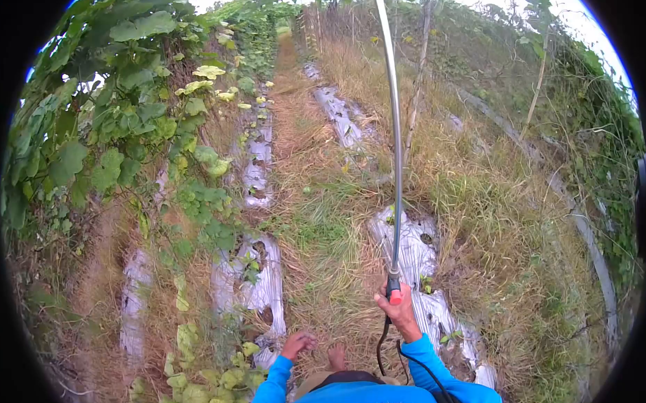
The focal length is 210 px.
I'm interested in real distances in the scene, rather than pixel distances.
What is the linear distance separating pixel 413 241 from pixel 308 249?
2.591 feet

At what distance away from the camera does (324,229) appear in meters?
1.684

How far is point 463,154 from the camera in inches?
67.98

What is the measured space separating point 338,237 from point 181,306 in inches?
47.21

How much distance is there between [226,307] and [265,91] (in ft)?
13.344

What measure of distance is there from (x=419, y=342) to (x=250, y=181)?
1934mm

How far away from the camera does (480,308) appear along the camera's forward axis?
96.6cm

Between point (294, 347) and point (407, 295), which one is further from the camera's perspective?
point (294, 347)

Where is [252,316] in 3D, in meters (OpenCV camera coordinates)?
(-0.431, 0.690, 1.100)

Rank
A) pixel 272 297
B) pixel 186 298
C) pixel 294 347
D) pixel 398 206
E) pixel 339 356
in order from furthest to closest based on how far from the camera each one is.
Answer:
1. pixel 272 297
2. pixel 339 356
3. pixel 186 298
4. pixel 294 347
5. pixel 398 206

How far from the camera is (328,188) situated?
6.087ft

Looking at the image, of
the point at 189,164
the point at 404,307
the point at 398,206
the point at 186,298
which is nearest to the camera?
the point at 398,206

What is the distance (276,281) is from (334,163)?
1.183 metres

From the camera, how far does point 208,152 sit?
3.239ft

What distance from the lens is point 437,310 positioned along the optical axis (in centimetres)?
110.9

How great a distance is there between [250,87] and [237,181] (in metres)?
1.591

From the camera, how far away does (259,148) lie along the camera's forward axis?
8.049 feet

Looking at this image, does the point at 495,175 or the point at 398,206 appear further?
the point at 495,175

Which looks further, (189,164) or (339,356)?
(339,356)

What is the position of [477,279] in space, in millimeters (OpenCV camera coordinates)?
(880, 439, 917)

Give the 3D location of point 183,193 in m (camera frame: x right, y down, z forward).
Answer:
(-0.665, -0.046, 0.854)

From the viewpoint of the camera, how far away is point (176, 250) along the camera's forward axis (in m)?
0.827

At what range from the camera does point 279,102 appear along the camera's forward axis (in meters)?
3.379
